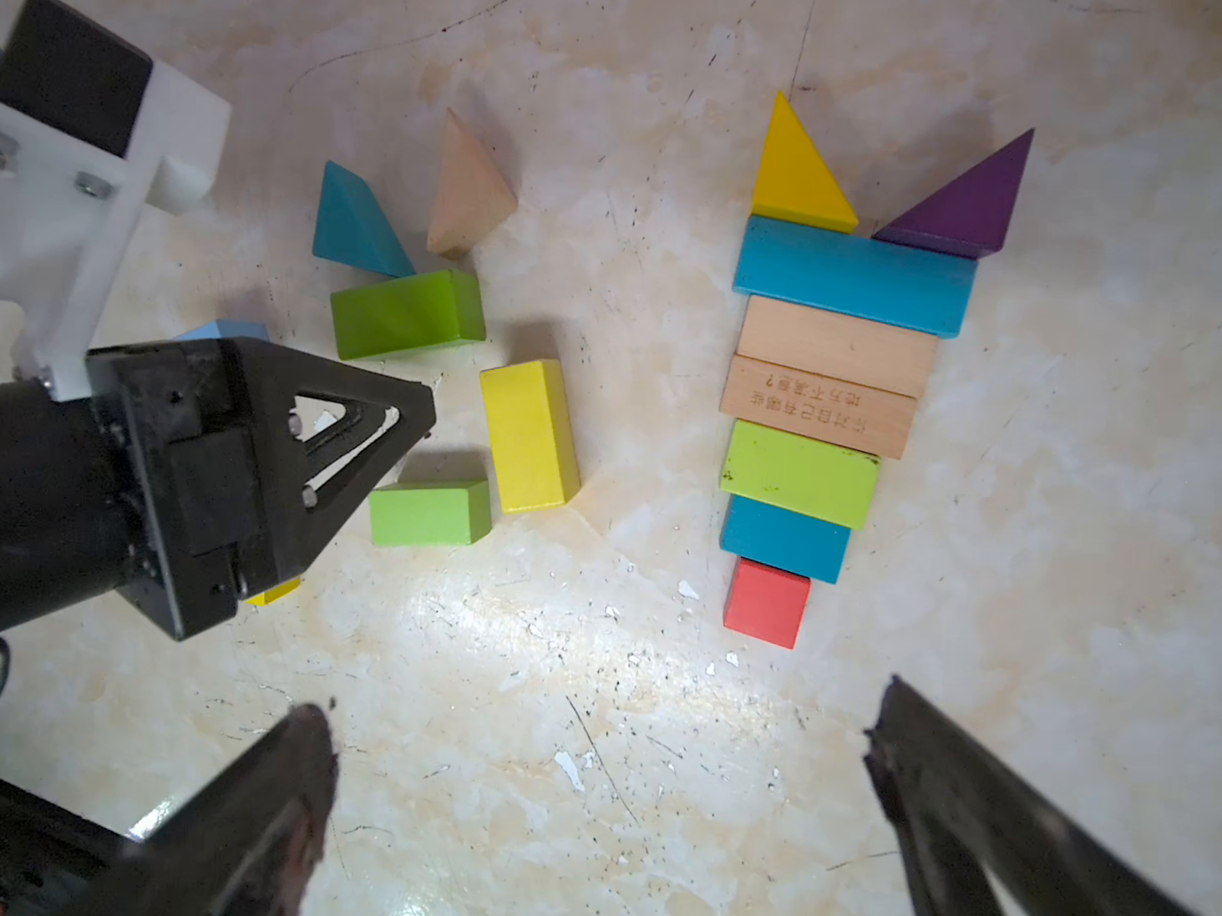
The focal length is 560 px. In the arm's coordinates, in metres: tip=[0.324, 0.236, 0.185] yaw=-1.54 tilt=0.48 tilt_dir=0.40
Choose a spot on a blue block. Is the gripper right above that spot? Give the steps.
Blue block: pixel (783, 539)
Spot straight below the gripper: (678, 523)
Error right in the picture ≈ 0.046 m
Error up in the picture ≈ -0.001 m
Picture right, in the arm's axes = (cos(yaw), sin(yaw)) = (cos(-1.54), sin(-1.54)) = (0.031, -1.000)
Picture up, in the arm's axes = (-sin(yaw), cos(yaw)) = (1.000, 0.031)
Move = error right × picture right + error up × picture up = 0.046 × (0.031, -1.000) + (-0.001) × (1.000, 0.031) = (0.000, -0.046) m
Goal = tip + move = (0.324, 0.236) + (0.000, -0.046) = (0.324, 0.190) m
Distance to move = √(0.000² + (-0.046)²) = 0.046 m
Lined up (within 0.02 m)? 0.046 ≥ 0.02, so no
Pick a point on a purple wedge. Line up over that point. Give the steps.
Purple wedge: pixel (966, 204)
Spot straight below the gripper: (678, 523)
Error right in the picture ≈ 0.108 m
Error up in the picture ≈ 0.122 m
Picture right, in the arm's axes = (cos(yaw), sin(yaw)) = (cos(-1.54), sin(-1.54)) = (0.031, -1.000)
Picture up, in the arm's axes = (-sin(yaw), cos(yaw)) = (1.000, 0.031)
Move = error right × picture right + error up × picture up = 0.108 × (0.031, -1.000) + 0.122 × (1.000, 0.031) = (0.125, -0.104) m
Goal = tip + move = (0.324, 0.236) + (0.125, -0.104) = (0.449, 0.132) m
Distance to move = √(0.125² + (-0.104)²) = 0.163 m
Lined up before moving (within 0.02 m)? 0.163 ≥ 0.02, so no
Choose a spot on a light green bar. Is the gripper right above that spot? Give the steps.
Light green bar: pixel (798, 474)
Spot straight below the gripper: (678, 523)
Error right in the picture ≈ 0.052 m
Error up in the picture ≈ 0.024 m
Picture right, in the arm's axes = (cos(yaw), sin(yaw)) = (cos(-1.54), sin(-1.54)) = (0.031, -1.000)
Picture up, in the arm's axes = (-sin(yaw), cos(yaw)) = (1.000, 0.031)
Move = error right × picture right + error up × picture up = 0.052 × (0.031, -1.000) + 0.024 × (1.000, 0.031) = (0.026, -0.051) m
Goal = tip + move = (0.324, 0.236) + (0.026, -0.051) = (0.350, 0.185) m
Distance to move = √(0.026² + (-0.051)²) = 0.057 m
Lined up (within 0.02 m)? 0.057 ≥ 0.02, so no
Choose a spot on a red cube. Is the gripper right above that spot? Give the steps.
Red cube: pixel (764, 604)
Spot straight below the gripper: (678, 523)
Error right in the picture ≈ 0.038 m
Error up in the picture ≈ -0.028 m
Picture right, in the arm's axes = (cos(yaw), sin(yaw)) = (cos(-1.54), sin(-1.54)) = (0.031, -1.000)
Picture up, in the arm's axes = (-sin(yaw), cos(yaw)) = (1.000, 0.031)
Move = error right × picture right + error up × picture up = 0.038 × (0.031, -1.000) + (-0.028) × (1.000, 0.031) = (-0.027, -0.039) m
Goal = tip + move = (0.324, 0.236) + (-0.027, -0.039) = (0.297, 0.197) m
Distance to move = √((-0.027)² + (-0.039)²) = 0.047 m
Lined up (within 0.02 m)? 0.047 ≥ 0.02, so no
